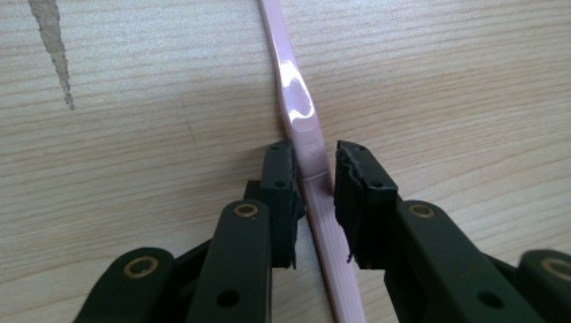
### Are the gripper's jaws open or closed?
The jaws are partly open, with a narrow gap between them.

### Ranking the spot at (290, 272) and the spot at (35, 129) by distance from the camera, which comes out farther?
the spot at (290, 272)

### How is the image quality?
Fairly clear, with slight grain

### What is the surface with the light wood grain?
It looks like a wooden or wood-effect tabletop.

